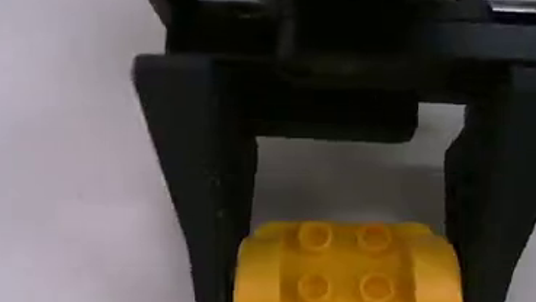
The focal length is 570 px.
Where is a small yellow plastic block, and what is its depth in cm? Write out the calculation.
Location: (321, 286)
Edges: (234, 291), (459, 291)
Size in pixels = 459 - 234 = 225 px
Real size ≈ 5.2 cm
Depth = focal length × real size / size in pixels = 570 × 5.2 / 225 = 13.2 cm
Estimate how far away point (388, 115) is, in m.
0.164
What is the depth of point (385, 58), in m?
0.118
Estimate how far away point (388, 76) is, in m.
0.126
